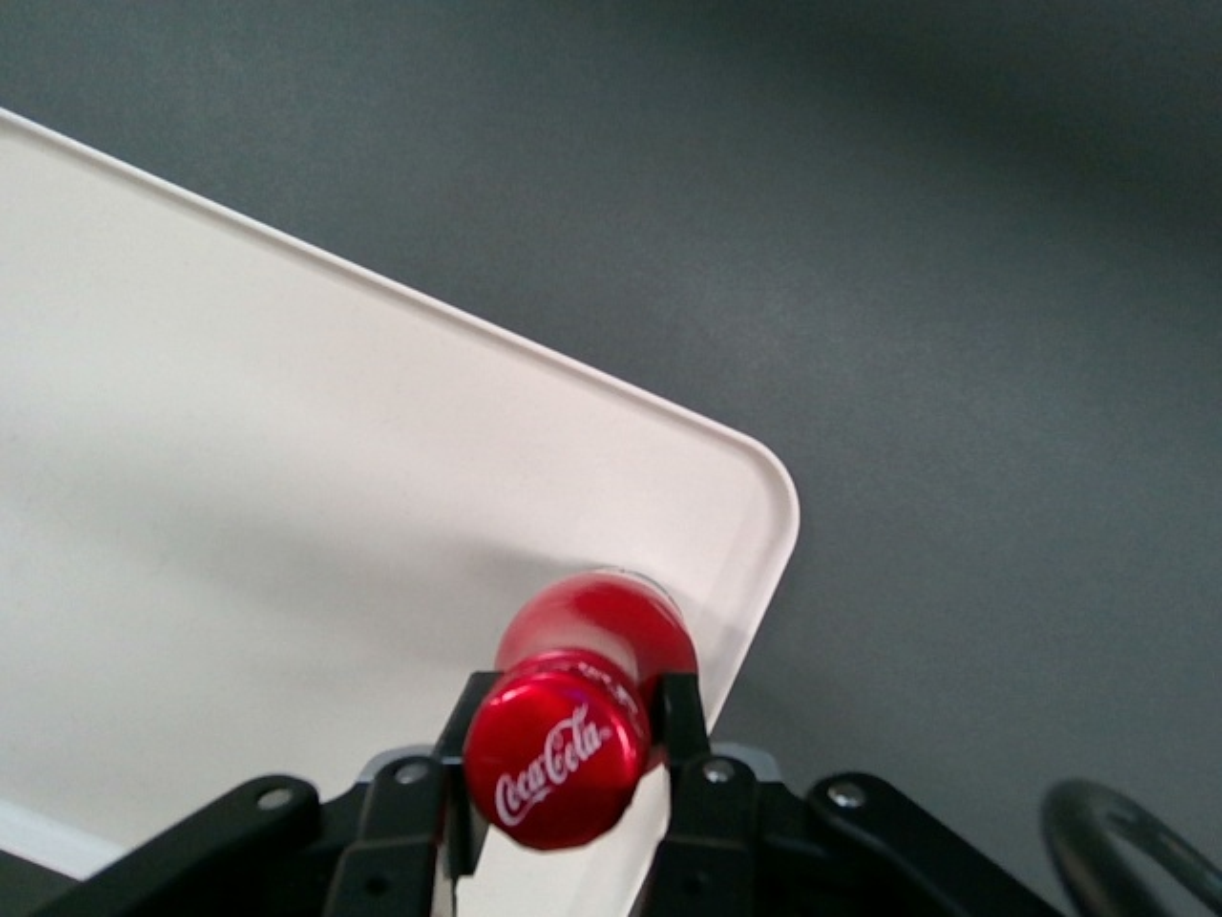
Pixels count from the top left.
Say the tray at pixel (291, 482) is blown leftward. Does it drift toward the edge or the middle of the image?
the edge

Which edge of the photo, left or right, is the tray at pixel (291, 482) farther from?
right

